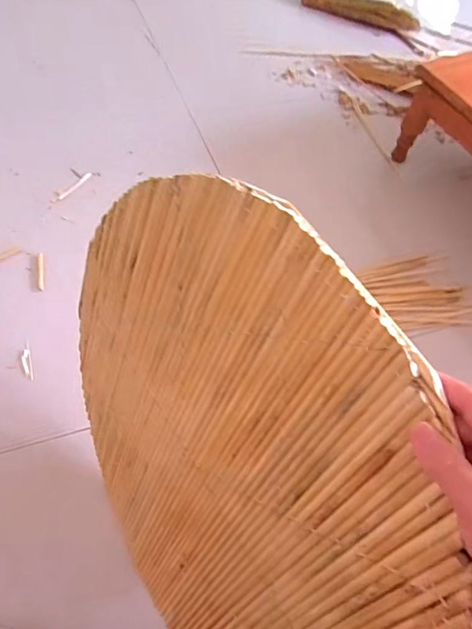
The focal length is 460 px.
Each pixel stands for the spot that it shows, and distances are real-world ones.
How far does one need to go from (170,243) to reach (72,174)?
781 mm

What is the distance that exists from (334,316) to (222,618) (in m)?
0.371

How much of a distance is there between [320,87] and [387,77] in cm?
20.5

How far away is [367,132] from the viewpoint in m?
1.287

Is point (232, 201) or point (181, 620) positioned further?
point (181, 620)

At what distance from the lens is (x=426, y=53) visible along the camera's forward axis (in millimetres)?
1500

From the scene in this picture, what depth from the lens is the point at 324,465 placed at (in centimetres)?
34.1

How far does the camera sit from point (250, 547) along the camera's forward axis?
419 mm

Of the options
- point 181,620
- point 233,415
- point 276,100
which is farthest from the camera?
point 276,100

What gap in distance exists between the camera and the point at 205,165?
1165 mm

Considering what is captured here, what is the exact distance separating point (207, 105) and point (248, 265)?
112.4 cm

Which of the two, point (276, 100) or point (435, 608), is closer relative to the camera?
point (435, 608)

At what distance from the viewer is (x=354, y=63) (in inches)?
55.99

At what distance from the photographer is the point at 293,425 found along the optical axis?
0.360m

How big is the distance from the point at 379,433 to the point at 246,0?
1858mm

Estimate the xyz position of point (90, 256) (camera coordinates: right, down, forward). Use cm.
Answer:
(-18.8, -7.5, 59.0)

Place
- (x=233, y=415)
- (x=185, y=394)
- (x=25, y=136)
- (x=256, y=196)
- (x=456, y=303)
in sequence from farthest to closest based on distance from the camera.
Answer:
(x=25, y=136), (x=456, y=303), (x=185, y=394), (x=233, y=415), (x=256, y=196)

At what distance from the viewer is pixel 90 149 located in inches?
45.88

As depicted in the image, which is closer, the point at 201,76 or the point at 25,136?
the point at 25,136

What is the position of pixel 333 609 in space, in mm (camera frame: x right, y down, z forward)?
(76, 231, 351)

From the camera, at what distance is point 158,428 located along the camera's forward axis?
53.0cm

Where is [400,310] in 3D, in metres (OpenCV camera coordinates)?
(0.351, -0.007, 0.995)

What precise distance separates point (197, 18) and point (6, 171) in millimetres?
1061
